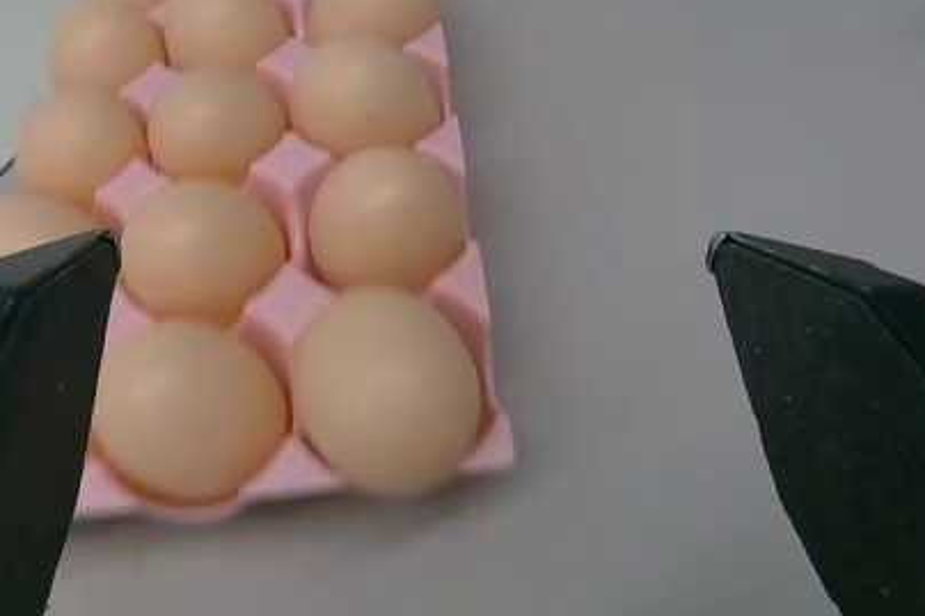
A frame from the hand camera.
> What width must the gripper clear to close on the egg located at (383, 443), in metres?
About 0.044 m.
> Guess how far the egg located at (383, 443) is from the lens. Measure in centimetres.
About 18.5 cm.
